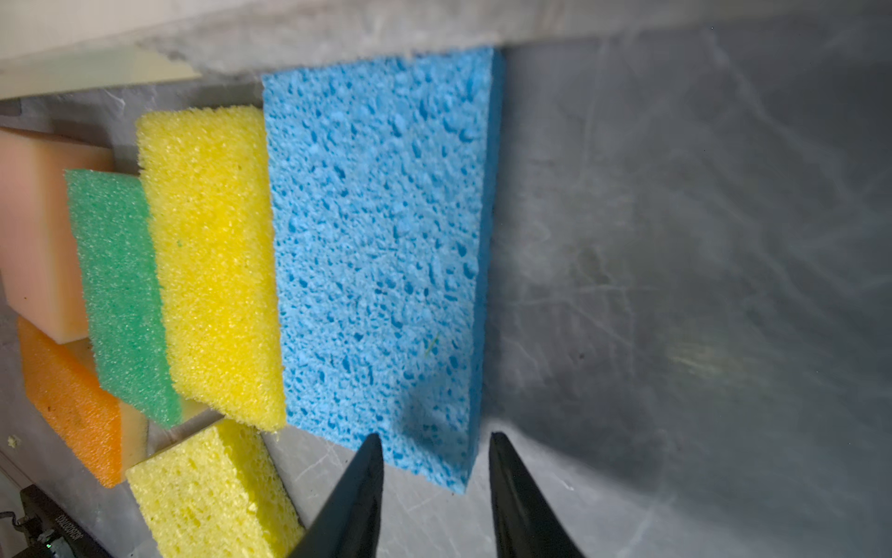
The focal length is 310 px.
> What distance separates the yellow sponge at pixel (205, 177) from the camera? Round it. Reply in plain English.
12 cm.
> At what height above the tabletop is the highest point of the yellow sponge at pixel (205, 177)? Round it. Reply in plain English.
Its top is 2 cm up.
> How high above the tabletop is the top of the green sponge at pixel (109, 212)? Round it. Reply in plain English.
Its top is 2 cm up.
